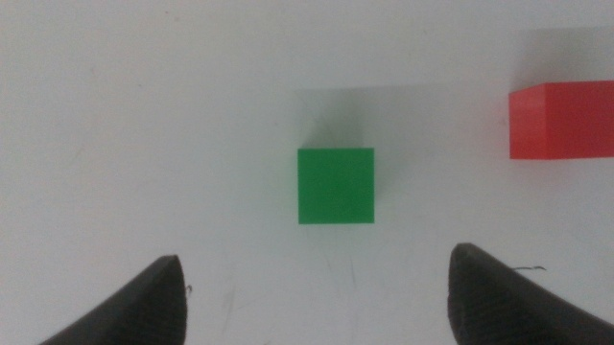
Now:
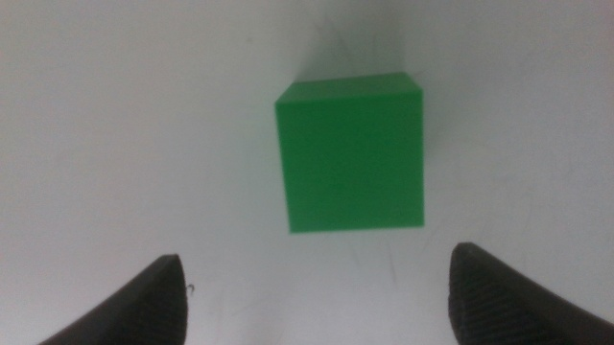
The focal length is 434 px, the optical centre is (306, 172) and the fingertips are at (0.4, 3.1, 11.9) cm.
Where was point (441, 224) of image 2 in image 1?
[384, 242]
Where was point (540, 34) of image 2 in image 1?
[436, 135]
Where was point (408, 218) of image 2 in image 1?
[366, 218]
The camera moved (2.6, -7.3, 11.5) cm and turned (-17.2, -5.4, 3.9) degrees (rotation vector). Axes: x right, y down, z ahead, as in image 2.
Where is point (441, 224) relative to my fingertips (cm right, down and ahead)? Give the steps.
Match in image 1: (384, 242)
Lens distortion: small
With the camera's turn undone = (384, 242) rotated by (17.2, 5.4, -3.9) degrees = (427, 104)
Shift in y = 104 - 224 = -120 px
Pixels from centre = 104 - 172 = -68 px
Depth = (focal length · move down - pixels from centre · move ahead) / shift = (434 · (-7.3) - (-68) · 11.5) / (-120) = (-3168.2 - (-782)) / (-120) = -2386.2 / (-120) = 19.9 cm
Right of the camera = (x - centre x) · depth / focal length = (441 - 306) · 19.9 / 434 = 6.2 cm
Down from the camera = (y - centre y) · depth / focal length = (224 - 172) · 19.9 / 434 = 2.4 cm
Offset = (right, down, depth) - fingertips = (6.2, 2.4, 19.9) - (0.4, 3.1, 11.9) = (5.8, -0.7, 8.0) cm
Would closing now pinch that exact spot? no
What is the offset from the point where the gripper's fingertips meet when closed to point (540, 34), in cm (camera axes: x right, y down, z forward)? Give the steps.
Match in image 1: (436, 135)
Lens distortion: small
With the camera's turn undone = (436, 135) rotated by (17.2, 5.4, -3.9) degrees = (487, -20)
Shift in y = -20 - 34 = -54 px
Pixels from centre = -20 - 172 = -192 px
Depth = (focal length · move down - pixels from centre · move ahead) / shift = (434 · (-7.3) - (-192) · 11.5) / (-54) = (-3168.2 - (-2208)) / (-54) = -960.2 / (-54) = 17.8 cm
Right of the camera = (x - centre x) · depth / focal length = (540 - 306) · 17.8 / 434 = 9.6 cm
Down from the camera = (y - centre y) · depth / focal length = (34 - 172) · 17.8 / 434 = -5.7 cm
Offset = (right, down, depth) - fingertips = (9.6, -5.7, 17.8) - (0.4, 3.1, 11.9) = (9.2, -8.8, 5.9) cm
Would closing now pinch that exact spot? no
